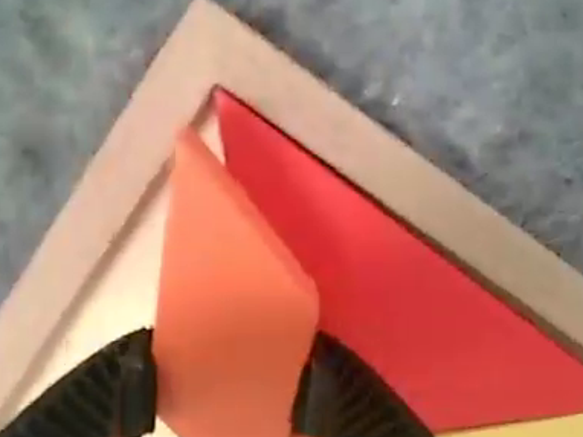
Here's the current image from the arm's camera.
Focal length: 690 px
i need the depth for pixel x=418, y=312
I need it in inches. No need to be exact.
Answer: 5
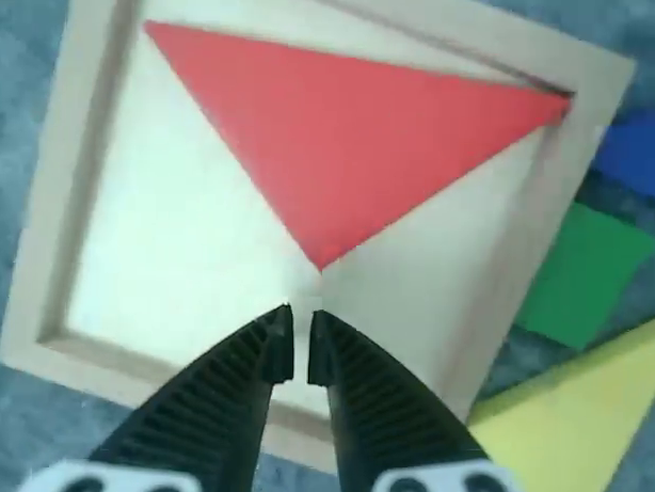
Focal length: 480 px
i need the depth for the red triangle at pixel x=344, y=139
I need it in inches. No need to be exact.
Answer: 5
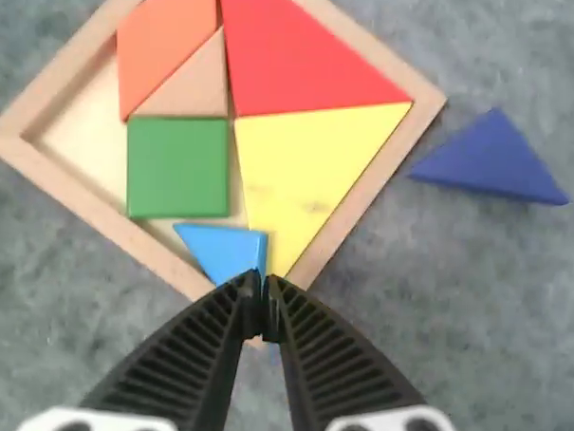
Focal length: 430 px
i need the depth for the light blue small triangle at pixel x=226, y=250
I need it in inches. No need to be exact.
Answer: 6
